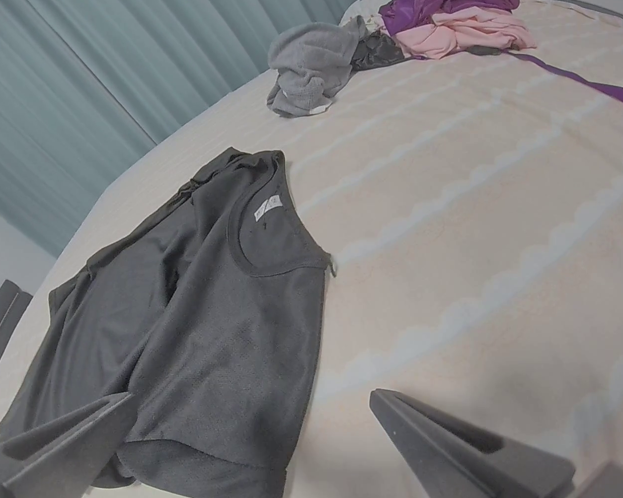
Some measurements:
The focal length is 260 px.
Question: Tell me which of the spot at 376,110 and the spot at 428,230 sits nearer to the lens. Answer in a sentence.
Answer: The spot at 428,230 is closest.

Question: For this photo, is the spot at 444,253 or the spot at 293,166 closer to the camera? Answer in a sentence.
Answer: The spot at 444,253 is the nearer one.

Question: Check whether the distance from the camera to the spot at 232,56 is below 50 centimetres.
Answer: no

Question: Work out how far the spot at 238,358 is from the camera's viewpoint. Answer in a sentence.
Answer: I'd estimate 14.9 centimetres.

Question: What depth would a depth sensor at the camera report for the spot at 196,272? Tell me briefly.
Answer: Somewhere near 20.9 centimetres.

Question: Estimate the true distance between the spot at 428,230 and the spot at 376,110. Tell me briefly.
Answer: 21.3 centimetres or so.

Question: Measure how far the spot at 293,166 and the spot at 238,358 are from each other. Tell me briefly.
Answer: About 22.4 centimetres, straight-line.

Question: Distance of the spot at 444,253 relative to the spot at 196,272? Tell me briefly.
Answer: ~19.0 centimetres

